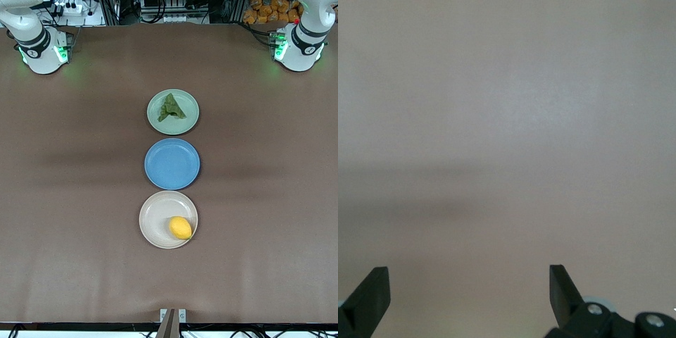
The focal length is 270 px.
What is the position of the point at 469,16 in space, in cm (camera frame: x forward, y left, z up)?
(57.8, 7.9, 32.7)

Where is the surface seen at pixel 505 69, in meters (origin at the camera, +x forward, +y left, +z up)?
(0.597, 0.004, 0.218)

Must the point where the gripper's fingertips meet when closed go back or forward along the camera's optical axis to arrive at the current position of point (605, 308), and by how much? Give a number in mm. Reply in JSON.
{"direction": "back", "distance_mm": 57}

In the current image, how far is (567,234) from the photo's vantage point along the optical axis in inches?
25.80

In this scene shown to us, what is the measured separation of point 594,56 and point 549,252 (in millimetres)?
458

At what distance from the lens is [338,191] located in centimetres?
61.1

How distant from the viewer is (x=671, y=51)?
0.61m

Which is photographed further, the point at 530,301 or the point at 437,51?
the point at 530,301

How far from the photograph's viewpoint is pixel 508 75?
0.60 meters

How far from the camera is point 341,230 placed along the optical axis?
623 millimetres

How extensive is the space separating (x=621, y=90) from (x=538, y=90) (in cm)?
18.5

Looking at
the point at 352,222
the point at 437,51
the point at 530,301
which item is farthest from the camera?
the point at 530,301

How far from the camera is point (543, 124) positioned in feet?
2.03

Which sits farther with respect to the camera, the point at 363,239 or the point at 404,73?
the point at 363,239

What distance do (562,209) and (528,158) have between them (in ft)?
0.48

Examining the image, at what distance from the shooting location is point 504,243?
2.132ft

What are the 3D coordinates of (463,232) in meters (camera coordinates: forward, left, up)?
(0.641, 0.103, -0.150)

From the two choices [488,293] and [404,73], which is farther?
[488,293]

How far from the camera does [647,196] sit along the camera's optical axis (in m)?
0.65

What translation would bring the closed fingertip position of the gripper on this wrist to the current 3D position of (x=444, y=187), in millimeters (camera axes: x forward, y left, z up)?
(461, 122, 19)

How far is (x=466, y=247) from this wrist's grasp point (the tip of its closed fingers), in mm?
506

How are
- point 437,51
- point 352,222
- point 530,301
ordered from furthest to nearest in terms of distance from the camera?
1. point 530,301
2. point 352,222
3. point 437,51

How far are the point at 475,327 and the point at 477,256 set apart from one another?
0.631 feet

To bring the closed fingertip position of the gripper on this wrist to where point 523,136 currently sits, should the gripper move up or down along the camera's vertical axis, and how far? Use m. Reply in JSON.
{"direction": "up", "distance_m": 0.132}

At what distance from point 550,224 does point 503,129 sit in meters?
0.25

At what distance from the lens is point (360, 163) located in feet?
1.99

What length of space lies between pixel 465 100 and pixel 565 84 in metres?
0.22
